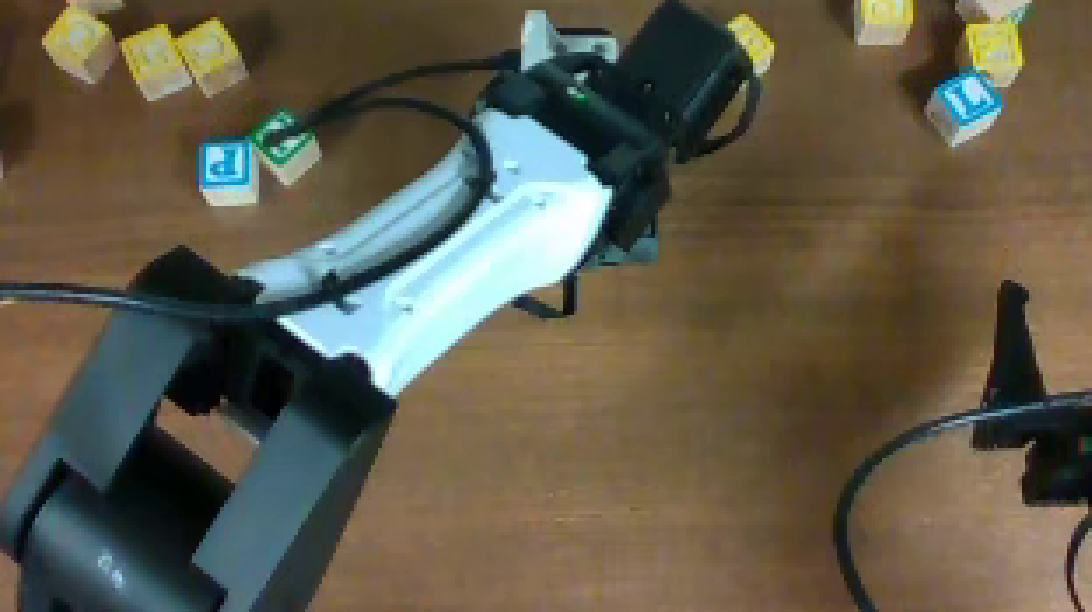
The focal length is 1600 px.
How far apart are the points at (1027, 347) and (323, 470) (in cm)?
38.7
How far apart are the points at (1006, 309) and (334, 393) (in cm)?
39.6
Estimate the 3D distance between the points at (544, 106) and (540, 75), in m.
0.023
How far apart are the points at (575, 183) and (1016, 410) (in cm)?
24.0
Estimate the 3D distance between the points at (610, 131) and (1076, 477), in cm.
27.0
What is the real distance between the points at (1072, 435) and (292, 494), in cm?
38.2
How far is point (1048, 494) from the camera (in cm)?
74.3
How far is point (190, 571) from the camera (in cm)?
49.5
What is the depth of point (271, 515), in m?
0.482
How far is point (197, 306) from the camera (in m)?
0.494
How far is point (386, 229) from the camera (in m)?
0.561
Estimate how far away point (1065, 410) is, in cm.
71.0
